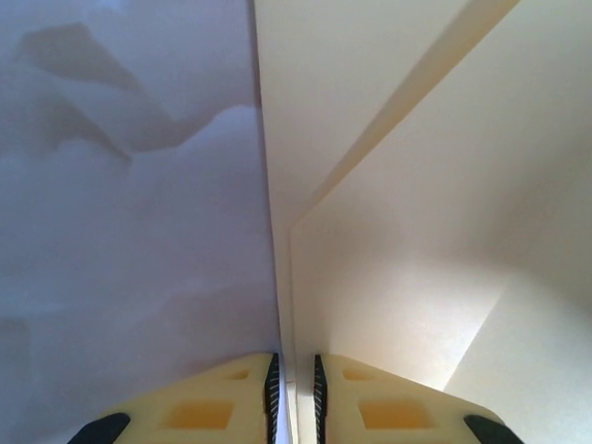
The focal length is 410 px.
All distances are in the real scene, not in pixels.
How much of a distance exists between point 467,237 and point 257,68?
0.061m

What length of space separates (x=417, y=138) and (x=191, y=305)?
56 mm

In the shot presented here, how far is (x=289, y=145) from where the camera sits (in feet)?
0.246

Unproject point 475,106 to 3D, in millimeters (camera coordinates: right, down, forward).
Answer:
(37, -24, 83)

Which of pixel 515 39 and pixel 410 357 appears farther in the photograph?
pixel 410 357

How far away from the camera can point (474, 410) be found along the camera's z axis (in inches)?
2.57

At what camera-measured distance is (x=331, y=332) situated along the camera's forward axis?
0.309 feet

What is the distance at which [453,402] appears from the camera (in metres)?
0.068

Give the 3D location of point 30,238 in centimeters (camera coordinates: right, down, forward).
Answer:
(-4.3, 0.3, 6.4)

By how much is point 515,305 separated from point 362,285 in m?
0.046

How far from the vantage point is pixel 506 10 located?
7.7 centimetres

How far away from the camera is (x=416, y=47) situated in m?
0.075

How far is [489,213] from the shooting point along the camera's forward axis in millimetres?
94

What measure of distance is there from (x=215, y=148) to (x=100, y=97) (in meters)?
0.019

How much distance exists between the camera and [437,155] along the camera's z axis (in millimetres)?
85

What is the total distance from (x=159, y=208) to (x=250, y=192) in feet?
0.054

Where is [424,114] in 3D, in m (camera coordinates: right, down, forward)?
(0.025, -0.021, 0.080)

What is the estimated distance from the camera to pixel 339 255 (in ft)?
0.286

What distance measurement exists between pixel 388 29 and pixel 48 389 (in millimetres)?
91

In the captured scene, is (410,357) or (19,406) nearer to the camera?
(19,406)
